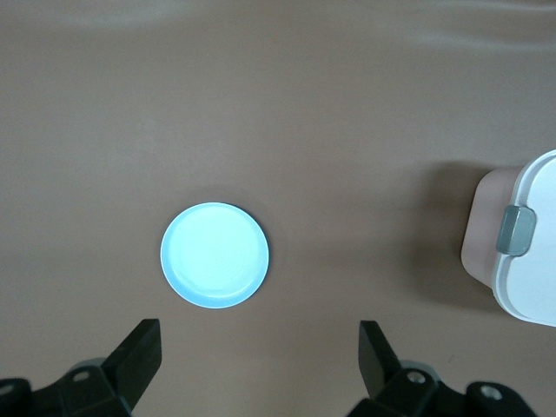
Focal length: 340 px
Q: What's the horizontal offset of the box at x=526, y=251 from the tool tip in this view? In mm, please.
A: 334 mm to the right to line up with the box at x=526, y=251.
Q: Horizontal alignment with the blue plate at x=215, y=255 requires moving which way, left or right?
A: From what I can see, left.
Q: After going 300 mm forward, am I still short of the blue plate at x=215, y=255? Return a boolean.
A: true
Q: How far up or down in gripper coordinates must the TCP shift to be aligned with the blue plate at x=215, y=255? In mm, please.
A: For the arm to point straight at the blue plate at x=215, y=255, its up/down shift in the tool frame is 52 mm down.
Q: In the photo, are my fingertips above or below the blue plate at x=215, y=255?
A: In the photo, the fingertips are below the blue plate at x=215, y=255.
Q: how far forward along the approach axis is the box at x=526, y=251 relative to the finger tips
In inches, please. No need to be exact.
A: Something like 11 in.
